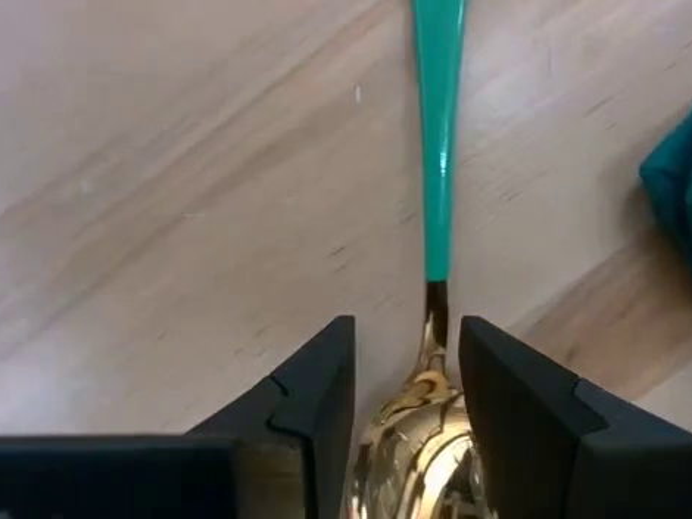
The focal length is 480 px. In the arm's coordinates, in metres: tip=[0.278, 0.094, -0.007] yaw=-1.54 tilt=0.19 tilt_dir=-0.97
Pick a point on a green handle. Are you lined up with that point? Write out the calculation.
Green handle: at (446, 39)
Spot straight below the gripper: (410, 329)
Gap right in the image: about 0.005 m
Gap up in the image: about 0.065 m
Image right, in the arm's axes = (cos(yaw), sin(yaw)) = (cos(-1.54), sin(-1.54)) = (0.031, -1.000)
Image up, in the arm's axes = (-sin(yaw), cos(yaw)) = (1.000, 0.031)
Move = gap right * image right + gap up * image up = 0.005 * (0.031, -1.000) + 0.065 * (1.000, 0.031) = (0.065, -0.003) m
Goal = tip + move = (0.278, 0.094) + (0.065, -0.003) = (0.343, 0.091) m
Length of the move = sqrt(0.065^2 + (-0.003)^2) = 0.065 m
Lined up (within 0.02 m)? 0.065 >= 0.02, so no
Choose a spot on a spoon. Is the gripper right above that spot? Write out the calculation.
Spoon: at (417, 468)
Spot straight below the gripper: (410, 329)
Gap right in the image: about -0.002 m
Gap up in the image: about -0.027 m
Image right, in the arm's axes = (cos(yaw), sin(yaw)) = (cos(-1.54), sin(-1.54)) = (0.031, -1.000)
Image up, in the arm's axes = (-sin(yaw), cos(yaw)) = (1.000, 0.031)
Move = gap right * image right + gap up * image up = -0.002 * (0.031, -1.000) + (-0.027) * (1.000, 0.031) = (-0.027, 0.001) m
Goal = tip + move = (0.278, 0.094) + (-0.027, 0.001) = (0.251, 0.095) m
Length of the move = sqrt((-0.027)^2 + 0.001^2) = 0.027 m
Lined up (within 0.02 m)? 0.027 >= 0.02, so no
